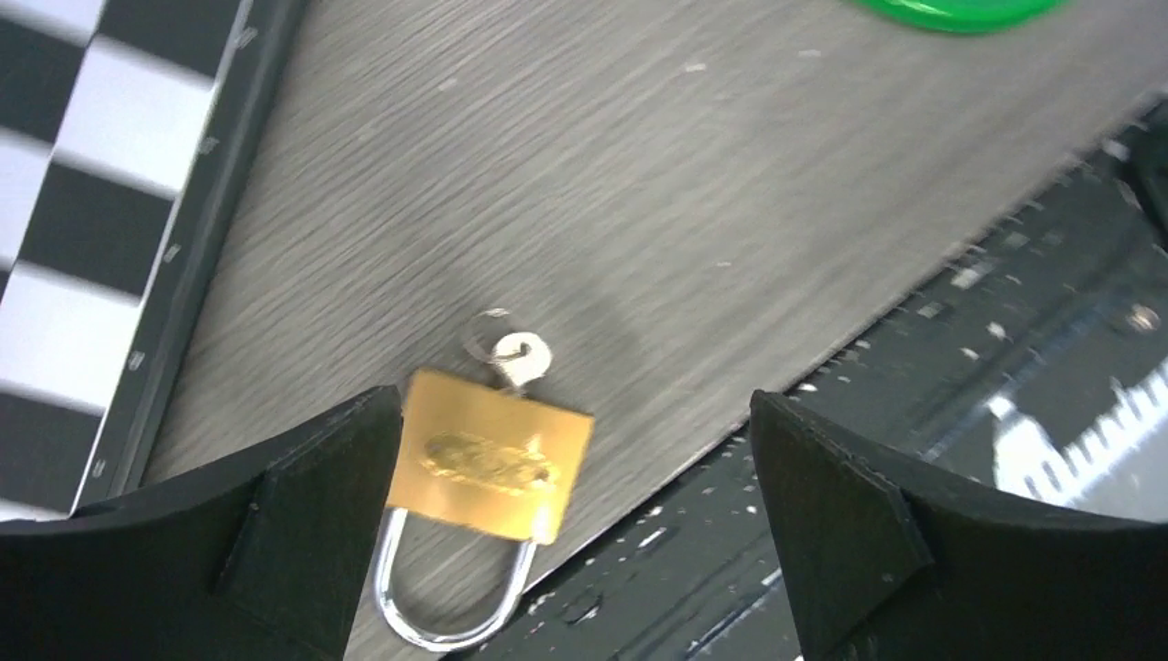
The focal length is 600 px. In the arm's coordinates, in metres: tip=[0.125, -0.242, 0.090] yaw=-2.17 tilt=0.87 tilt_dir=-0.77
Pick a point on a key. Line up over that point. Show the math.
Key: at (519, 355)
Going straight down, the gripper lands at: (534, 376)
Error right in the picture ≈ -0.005 m
Error up in the picture ≈ 0.009 m
Picture right, in the arm's axes = (cos(yaw), sin(yaw)) = (cos(-2.17), sin(-2.17)) = (-0.564, -0.826)
Picture up, in the arm's axes = (-sin(yaw), cos(yaw)) = (0.826, -0.564)
Move = error right * picture right + error up * picture up = -0.005 * (-0.564, -0.826) + 0.009 * (0.826, -0.564) = (0.010, -0.001) m
Goal = tip + move = (0.125, -0.242) + (0.010, -0.001) = (0.135, -0.243) m
Distance to move = sqrt(0.010^2 + (-0.001)^2) = 0.010 m
Already lined up (within 0.02 m)? 0.010 < 0.02, so yes
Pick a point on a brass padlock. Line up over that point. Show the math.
Brass padlock: at (489, 470)
Going straight down, the gripper lands at: (534, 376)
Error right in the picture ≈ -0.017 m
Error up in the picture ≈ -0.031 m
Picture right, in the arm's axes = (cos(yaw), sin(yaw)) = (cos(-2.17), sin(-2.17)) = (-0.564, -0.826)
Picture up, in the arm's axes = (-sin(yaw), cos(yaw)) = (0.826, -0.564)
Move = error right * picture right + error up * picture up = -0.017 * (-0.564, -0.826) + (-0.031) * (0.826, -0.564) = (-0.016, 0.032) m
Goal = tip + move = (0.125, -0.242) + (-0.016, 0.032) = (0.109, -0.210) m
Distance to move = sqrt((-0.016)^2 + 0.032^2) = 0.036 m
Already lined up (within 0.02 m)? 0.036 >= 0.02, so no
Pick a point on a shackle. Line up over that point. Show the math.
Shackle: at (408, 630)
Going straight down, the gripper lands at: (534, 376)
Error right in the picture ≈ -0.047 m
Error up in the picture ≈ -0.094 m
Picture right, in the arm's axes = (cos(yaw), sin(yaw)) = (cos(-2.17), sin(-2.17)) = (-0.564, -0.826)
Picture up, in the arm's axes = (-sin(yaw), cos(yaw)) = (0.826, -0.564)
Move = error right * picture right + error up * picture up = -0.047 * (-0.564, -0.826) + (-0.094) * (0.826, -0.564) = (-0.051, 0.092) m
Goal = tip + move = (0.125, -0.242) + (-0.051, 0.092) = (0.074, -0.150) m
Distance to move = sqrt((-0.051)^2 + 0.092^2) = 0.105 m
Already lined up (within 0.02 m)? 0.105 >= 0.02, so no
